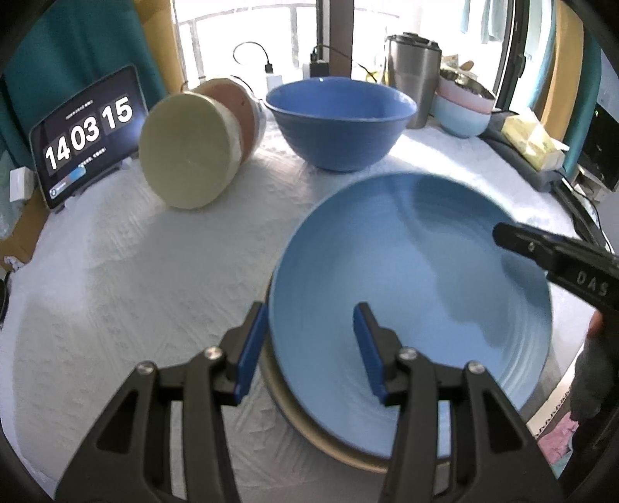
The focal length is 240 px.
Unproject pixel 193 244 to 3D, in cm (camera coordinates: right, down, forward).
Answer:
(-10.2, -0.4, 19.4)

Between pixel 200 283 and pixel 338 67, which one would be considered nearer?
pixel 200 283

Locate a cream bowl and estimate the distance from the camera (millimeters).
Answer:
(186, 154), 187 millimeters

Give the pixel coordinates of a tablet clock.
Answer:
[85,132]

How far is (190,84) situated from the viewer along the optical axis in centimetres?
29.2

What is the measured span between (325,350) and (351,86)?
12.07 inches

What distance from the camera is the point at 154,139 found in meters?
0.184

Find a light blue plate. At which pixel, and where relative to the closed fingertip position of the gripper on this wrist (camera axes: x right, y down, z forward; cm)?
(410, 278), offset (7.0, -1.5, 1.9)

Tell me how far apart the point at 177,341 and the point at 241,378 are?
10.2 cm

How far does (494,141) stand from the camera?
302 millimetres

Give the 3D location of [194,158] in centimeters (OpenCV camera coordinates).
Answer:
(-10.3, -8.3, 18.8)

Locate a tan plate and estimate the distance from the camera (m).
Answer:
(310, 426), 0.080 m

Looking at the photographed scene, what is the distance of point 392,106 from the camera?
0.766 ft

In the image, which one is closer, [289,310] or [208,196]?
[289,310]

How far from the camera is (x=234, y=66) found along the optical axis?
1376 mm

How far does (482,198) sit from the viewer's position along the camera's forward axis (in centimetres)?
14.5

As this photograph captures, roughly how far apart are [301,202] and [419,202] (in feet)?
0.357

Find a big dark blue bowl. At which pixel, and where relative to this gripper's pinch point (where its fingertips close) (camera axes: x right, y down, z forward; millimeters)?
[341, 120], offset (27, -136, 34)

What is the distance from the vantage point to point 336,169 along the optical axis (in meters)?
0.236

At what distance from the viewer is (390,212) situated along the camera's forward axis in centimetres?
16.2

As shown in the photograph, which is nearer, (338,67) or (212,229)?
(212,229)

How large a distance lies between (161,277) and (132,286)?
0.108 feet
